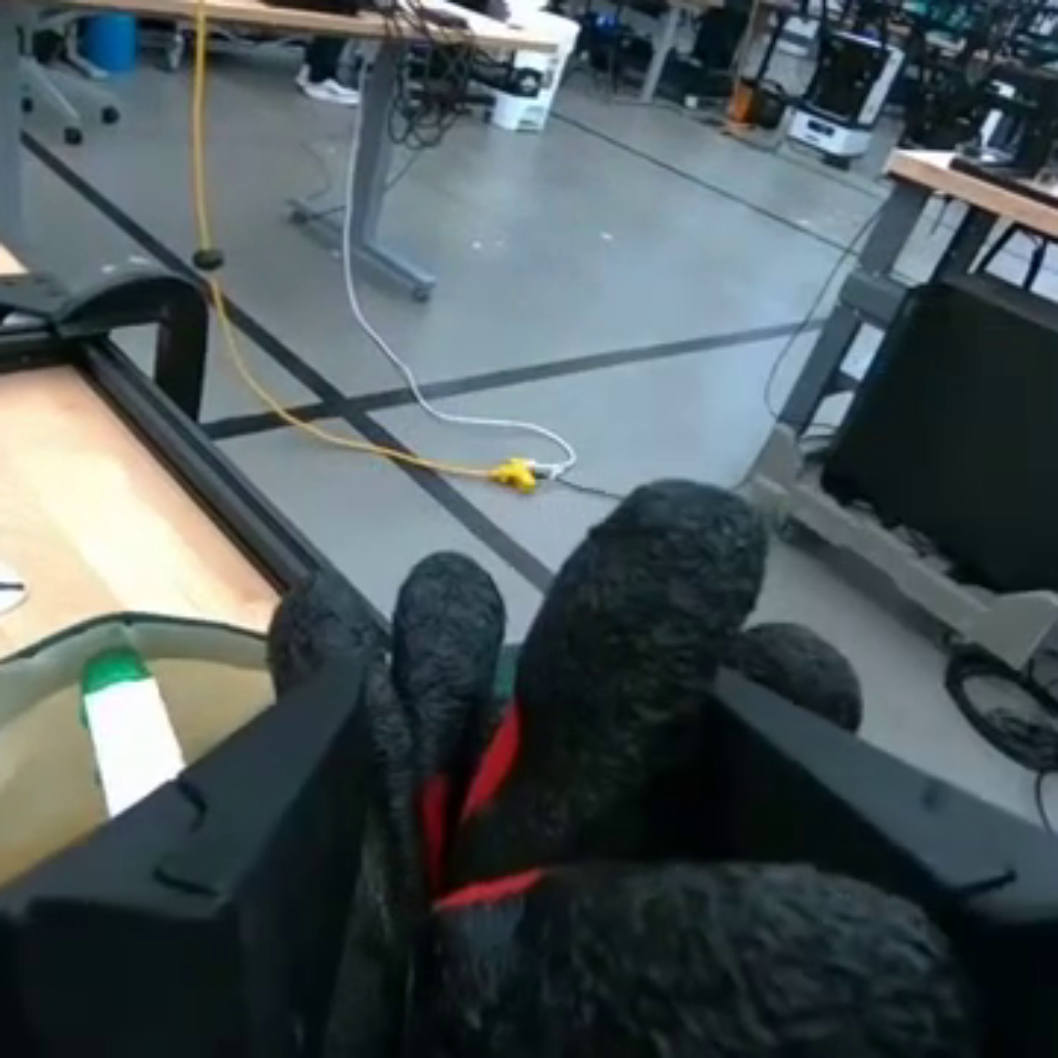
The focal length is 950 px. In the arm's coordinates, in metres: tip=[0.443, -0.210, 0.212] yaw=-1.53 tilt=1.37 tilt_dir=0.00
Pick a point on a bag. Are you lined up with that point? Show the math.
Bag: pixel (1, 797)
Where the gripper would land if lowered straight down: (513, 695)
Error right in the picture ≈ -0.074 m
Error up in the picture ≈ 0.036 m (measured parallel to the ground, though from here the point appears below the landing spot)
Picture right, in the arm's axes = (cos(yaw), sin(yaw)) = (cos(-1.53), sin(-1.53)) = (0.041, -0.999)
Picture up, in the arm's axes = (-sin(yaw), cos(yaw)) = (0.999, 0.041)
Move = error right × picture right + error up × picture up = -0.074 × (0.041, -0.999) + 0.036 × (0.999, 0.041) = (0.033, 0.075) m
Goal = tip + move = (0.443, -0.210) + (0.033, 0.075) = (0.476, -0.135) m
Distance to move = √(0.033² + 0.075²) = 0.082 m
Lined up (within 0.02 m)? 0.082 ≥ 0.02, so no
